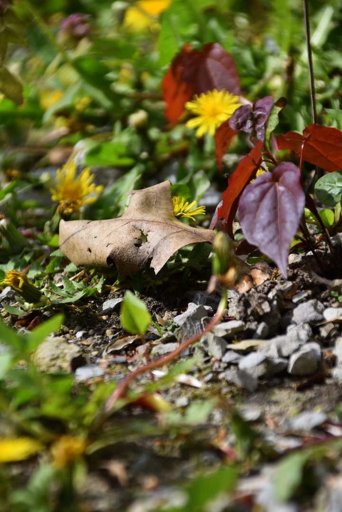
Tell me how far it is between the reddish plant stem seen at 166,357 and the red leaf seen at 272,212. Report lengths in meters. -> Roughly 0.086 m.
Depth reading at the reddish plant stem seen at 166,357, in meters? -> About 0.279 m.
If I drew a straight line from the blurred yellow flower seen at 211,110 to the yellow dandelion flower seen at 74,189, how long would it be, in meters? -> 0.102 m
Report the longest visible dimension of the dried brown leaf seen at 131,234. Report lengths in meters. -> 0.082 m or so.
